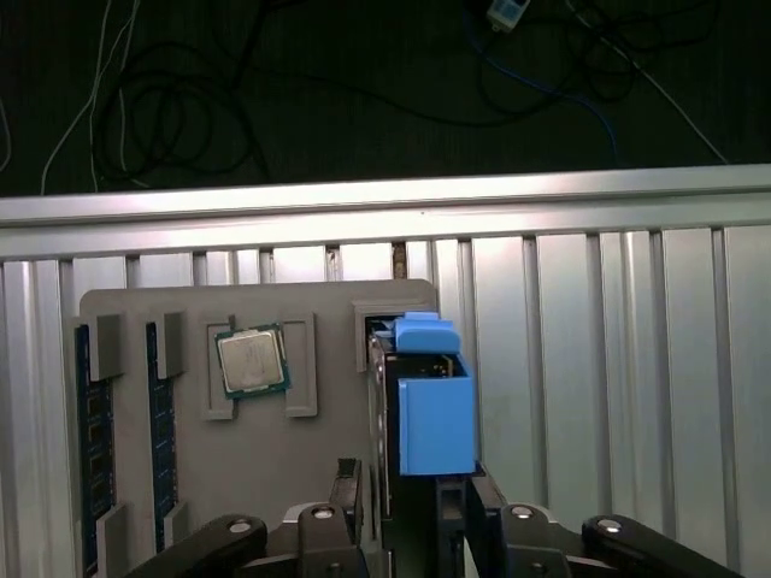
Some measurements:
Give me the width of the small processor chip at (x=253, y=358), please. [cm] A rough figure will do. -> 4
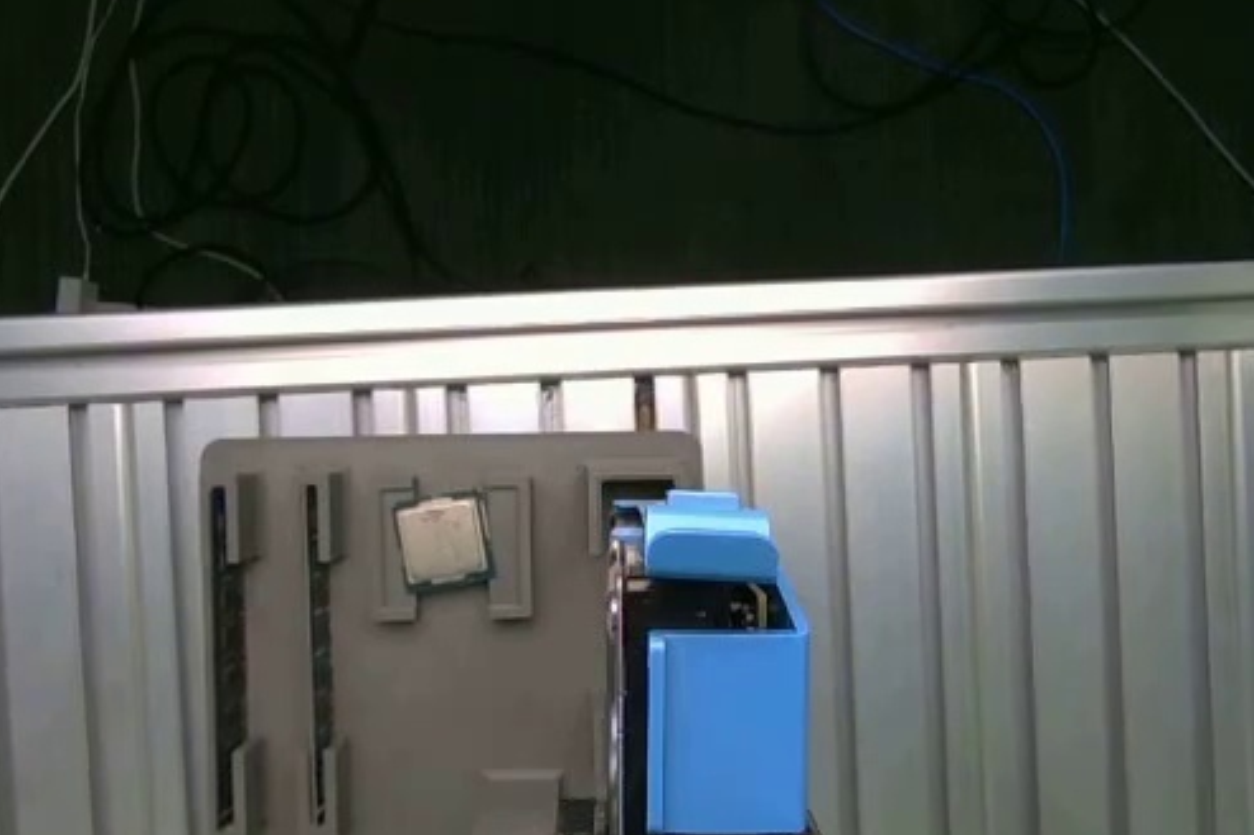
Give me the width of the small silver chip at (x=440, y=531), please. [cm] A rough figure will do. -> 3
